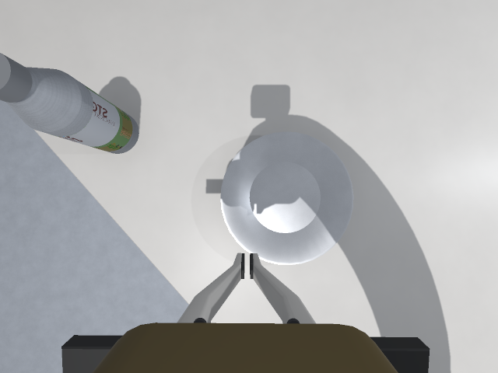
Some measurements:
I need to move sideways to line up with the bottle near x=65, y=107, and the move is 15.2 cm left.
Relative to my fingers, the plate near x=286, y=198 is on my right.
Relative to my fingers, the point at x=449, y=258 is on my right.
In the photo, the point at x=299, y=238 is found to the right of the gripper.
